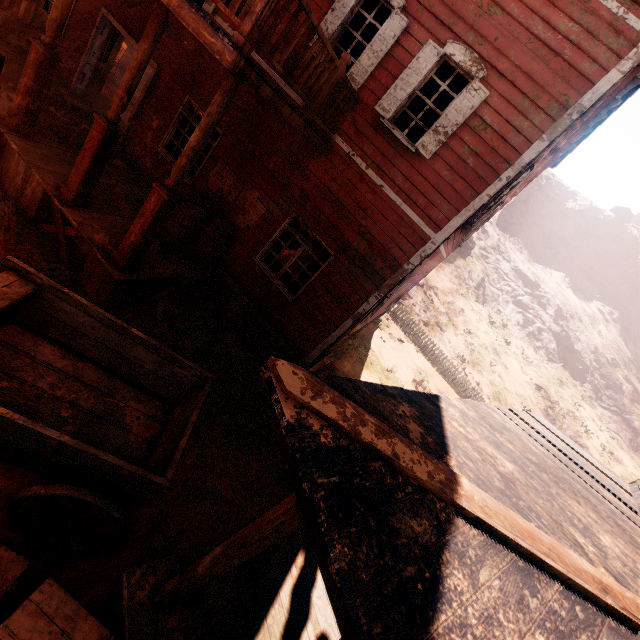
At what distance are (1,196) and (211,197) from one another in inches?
154

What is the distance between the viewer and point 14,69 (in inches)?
303

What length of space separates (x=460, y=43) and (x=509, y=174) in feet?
7.89

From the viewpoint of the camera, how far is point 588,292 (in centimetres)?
4866

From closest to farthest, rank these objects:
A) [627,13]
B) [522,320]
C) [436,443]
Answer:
[436,443] < [627,13] < [522,320]

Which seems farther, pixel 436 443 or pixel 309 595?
pixel 309 595

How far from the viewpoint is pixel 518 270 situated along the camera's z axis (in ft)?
135

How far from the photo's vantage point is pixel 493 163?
5680 millimetres

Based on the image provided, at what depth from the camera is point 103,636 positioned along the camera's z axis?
2730 millimetres

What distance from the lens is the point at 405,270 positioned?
650 centimetres

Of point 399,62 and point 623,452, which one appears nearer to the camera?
point 399,62

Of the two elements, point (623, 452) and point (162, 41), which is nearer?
point (162, 41)

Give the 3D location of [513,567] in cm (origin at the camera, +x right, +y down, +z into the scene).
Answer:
(107, 137, 177)

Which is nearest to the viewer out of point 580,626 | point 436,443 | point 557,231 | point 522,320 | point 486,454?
point 580,626

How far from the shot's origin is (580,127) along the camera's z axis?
8281 mm

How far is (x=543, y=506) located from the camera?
269 cm

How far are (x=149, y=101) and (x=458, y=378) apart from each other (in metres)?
20.4

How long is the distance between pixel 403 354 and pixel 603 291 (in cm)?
5122

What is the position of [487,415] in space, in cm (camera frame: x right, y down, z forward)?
(236, 134, 450)

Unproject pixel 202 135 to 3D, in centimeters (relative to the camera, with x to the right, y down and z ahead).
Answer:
(-172, -270, 468)

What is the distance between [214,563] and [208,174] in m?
7.93

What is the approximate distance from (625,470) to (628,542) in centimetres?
3111

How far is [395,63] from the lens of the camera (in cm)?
602
